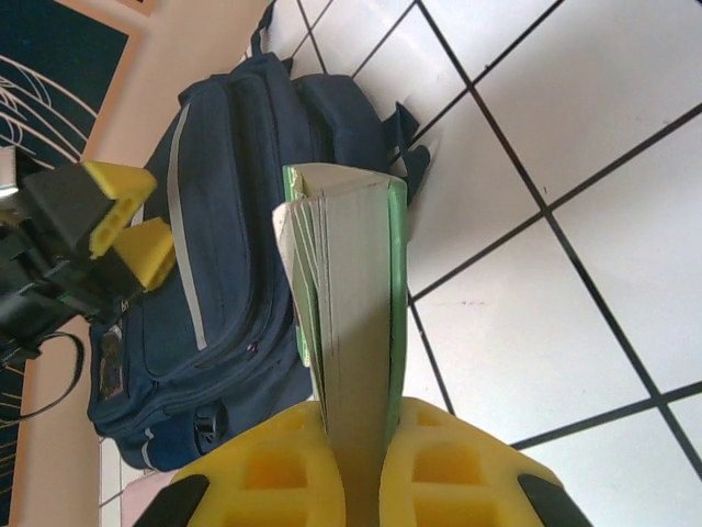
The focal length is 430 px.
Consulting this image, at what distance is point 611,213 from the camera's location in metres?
0.20

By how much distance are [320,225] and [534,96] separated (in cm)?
22.0

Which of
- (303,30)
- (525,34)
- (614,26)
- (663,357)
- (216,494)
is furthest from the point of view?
(303,30)

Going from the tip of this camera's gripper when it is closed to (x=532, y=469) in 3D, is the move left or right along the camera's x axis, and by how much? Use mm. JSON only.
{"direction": "right", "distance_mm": 25}

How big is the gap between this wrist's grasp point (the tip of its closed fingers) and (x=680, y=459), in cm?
15.6

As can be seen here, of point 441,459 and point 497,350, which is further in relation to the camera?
point 497,350

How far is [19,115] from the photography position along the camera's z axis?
0.55 m

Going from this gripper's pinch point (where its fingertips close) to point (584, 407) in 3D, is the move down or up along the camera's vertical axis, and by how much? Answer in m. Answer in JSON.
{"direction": "down", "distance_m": 0.030}

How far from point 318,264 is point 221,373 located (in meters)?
0.26

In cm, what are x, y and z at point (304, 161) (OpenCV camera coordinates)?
(-2.9, -6.7, 27.2)

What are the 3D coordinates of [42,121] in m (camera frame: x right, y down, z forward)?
(-0.407, -0.194, 0.566)

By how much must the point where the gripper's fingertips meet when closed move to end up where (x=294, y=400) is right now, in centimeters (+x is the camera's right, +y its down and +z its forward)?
(-4.1, 5.7, 20.8)

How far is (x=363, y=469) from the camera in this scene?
80 millimetres

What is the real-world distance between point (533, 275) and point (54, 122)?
0.63 metres

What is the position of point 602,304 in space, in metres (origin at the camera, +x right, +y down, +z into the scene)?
(0.117, 0.017, 0.199)

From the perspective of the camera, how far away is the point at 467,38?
0.28 meters

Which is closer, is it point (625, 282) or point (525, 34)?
point (625, 282)

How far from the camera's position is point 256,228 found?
0.954ft

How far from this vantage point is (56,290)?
0.26 meters

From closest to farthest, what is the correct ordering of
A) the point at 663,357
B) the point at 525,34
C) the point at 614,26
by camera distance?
the point at 663,357
the point at 614,26
the point at 525,34

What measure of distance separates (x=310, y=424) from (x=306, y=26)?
44.3 cm

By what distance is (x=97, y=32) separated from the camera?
49.3 cm

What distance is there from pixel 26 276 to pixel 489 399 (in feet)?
0.89

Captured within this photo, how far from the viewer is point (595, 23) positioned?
22.0cm

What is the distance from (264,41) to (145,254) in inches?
11.89

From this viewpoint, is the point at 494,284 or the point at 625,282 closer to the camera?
the point at 625,282

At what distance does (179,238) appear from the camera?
12.66 inches
